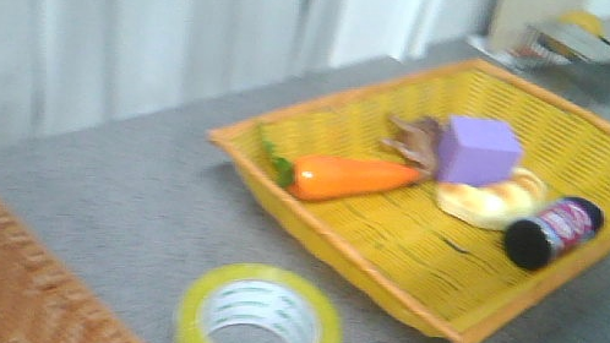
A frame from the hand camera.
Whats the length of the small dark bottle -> 9.3 cm
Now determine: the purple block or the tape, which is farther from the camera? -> the purple block
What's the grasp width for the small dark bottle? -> 4.1 cm
